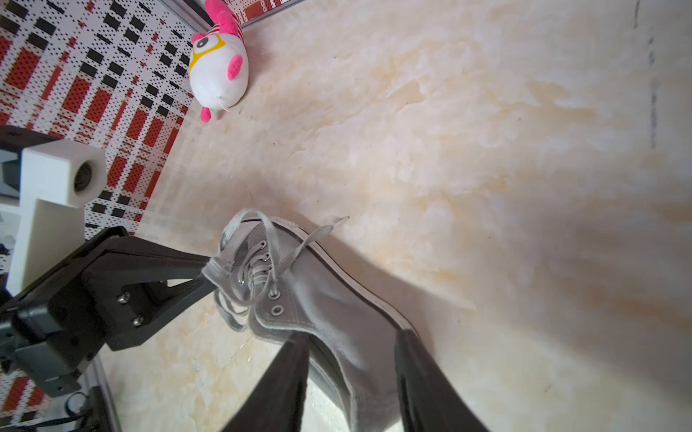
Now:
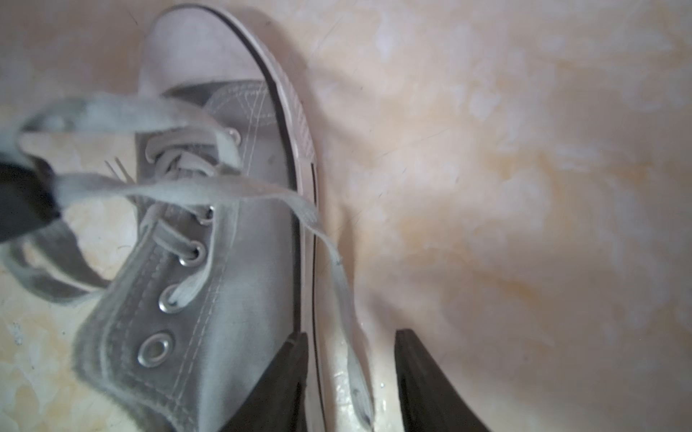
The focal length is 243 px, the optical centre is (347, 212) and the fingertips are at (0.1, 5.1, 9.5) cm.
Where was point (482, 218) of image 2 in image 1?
[416, 237]
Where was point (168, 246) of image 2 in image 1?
[260, 281]
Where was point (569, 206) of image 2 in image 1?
[464, 216]
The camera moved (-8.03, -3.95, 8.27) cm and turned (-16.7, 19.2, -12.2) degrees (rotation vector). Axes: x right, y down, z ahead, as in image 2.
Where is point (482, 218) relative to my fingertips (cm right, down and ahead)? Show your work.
Same point in image 1: (416, 237)
Lens distortion: small
With the camera's turn undone = (416, 237) rotated by (16.7, -19.2, 12.2) degrees = (334, 171)
Parallax in x = 334 - 482 = -148 px
Pixels from centre = 334 - 347 = -13 px
Depth = (focal length · move right - pixels from centre · move ahead) / parallax = (243 · (-8.03) - (-13) · 8.27) / (-148) = (-1951.29 - (-107.51)) / (-148) = -1843.78 / (-148) = 12.5 cm
Right of the camera = (x - centre x) · depth / focal length = (482 - 347) · 12.5 / 243 = 6.9 cm
Down from the camera = (y - centre y) · depth / focal length = (218 - 212) · 12.5 / 243 = 0.3 cm
From the fingertips = (right, down, depth) - fingertips = (6.9, 0.3, 12.5) - (0.1, 5.1, 9.5) = (6.8, -4.8, 3.0) cm
Between the fingers? no
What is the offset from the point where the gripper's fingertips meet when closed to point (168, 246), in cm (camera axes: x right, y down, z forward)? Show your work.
Same point in image 1: (260, 281)
Lens distortion: small, but non-square pixels can throw off triangulation
Depth by eye ≈ 9.2 cm
Right of the camera = (x - centre x) · depth / focal length = (168 - 347) · 9.2 / 243 = -6.8 cm
Down from the camera = (y - centre y) · depth / focal length = (246 - 212) · 9.2 / 243 = 1.3 cm
From the fingertips = (right, down, depth) - fingertips = (-6.8, 1.3, 9.2) - (0.1, 5.1, 9.5) = (-6.9, -3.8, -0.3) cm
Between the fingers? no
